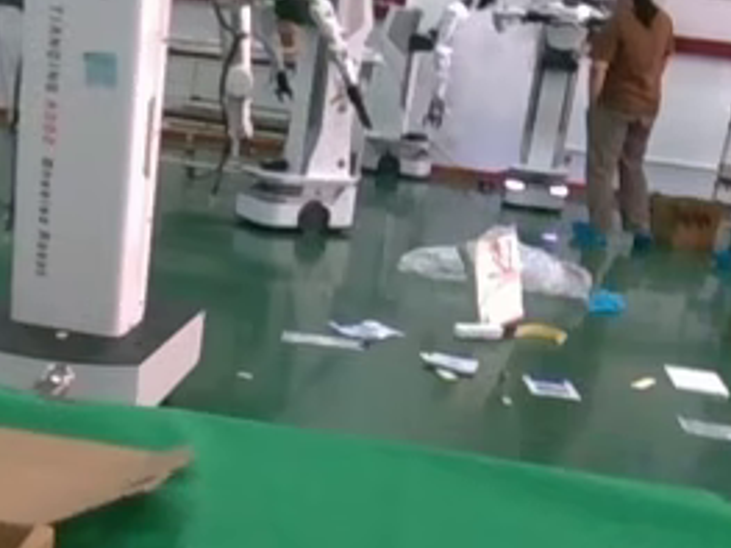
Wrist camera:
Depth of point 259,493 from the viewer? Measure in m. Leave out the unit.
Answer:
0.66
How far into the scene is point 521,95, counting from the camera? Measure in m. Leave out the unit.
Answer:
6.96
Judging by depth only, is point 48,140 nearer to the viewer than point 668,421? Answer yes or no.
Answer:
yes
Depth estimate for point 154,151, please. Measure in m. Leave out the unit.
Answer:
2.75
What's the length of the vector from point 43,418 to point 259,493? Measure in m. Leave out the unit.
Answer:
0.17
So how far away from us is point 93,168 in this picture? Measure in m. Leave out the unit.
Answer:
2.56
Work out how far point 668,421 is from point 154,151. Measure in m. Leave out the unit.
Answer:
1.87
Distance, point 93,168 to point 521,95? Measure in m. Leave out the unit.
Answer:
4.74
